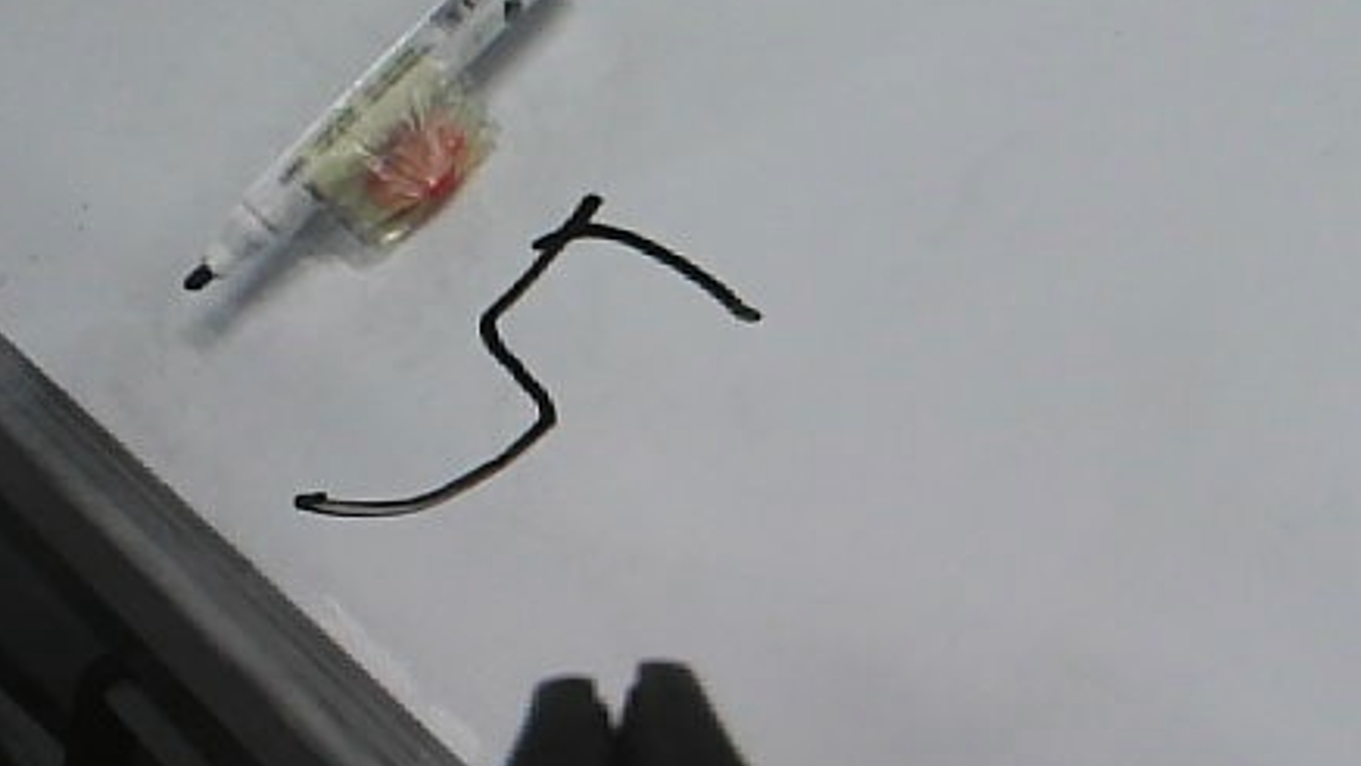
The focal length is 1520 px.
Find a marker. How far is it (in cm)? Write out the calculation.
Pixel: (384, 157)
Edge pixels: (353, 84), (455, 189)
Apparent span = sqrt((455 - 353)^2 + (189 - 84)^2) = 146 px
Real span: about 3.8 cm
Depth = focal length * real span / apparent span = 1520 * 3.8 / 146 = 39.6 cm
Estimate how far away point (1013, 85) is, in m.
0.341
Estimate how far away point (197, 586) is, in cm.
35.9
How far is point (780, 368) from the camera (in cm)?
33.1
